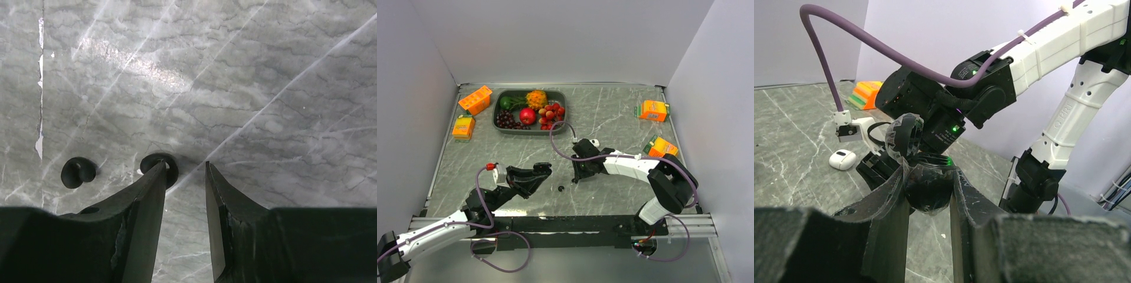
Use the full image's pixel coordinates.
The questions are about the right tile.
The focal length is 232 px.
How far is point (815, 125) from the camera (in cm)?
57.3
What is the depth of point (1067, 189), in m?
0.718
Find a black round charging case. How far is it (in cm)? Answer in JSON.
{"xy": [927, 187], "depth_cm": 10.3}
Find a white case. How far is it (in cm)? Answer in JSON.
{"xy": [842, 160], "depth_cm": 46.1}
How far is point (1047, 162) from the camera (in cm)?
43.6
